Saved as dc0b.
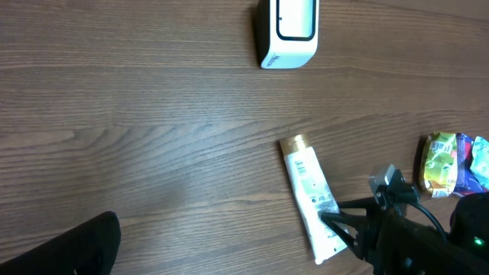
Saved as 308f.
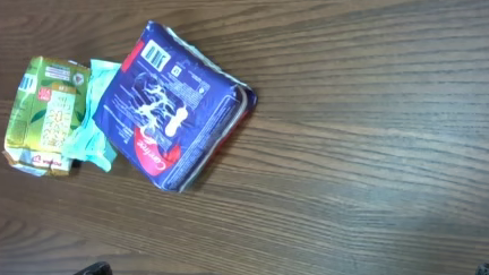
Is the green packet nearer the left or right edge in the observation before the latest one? Right
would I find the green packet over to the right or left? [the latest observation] Left
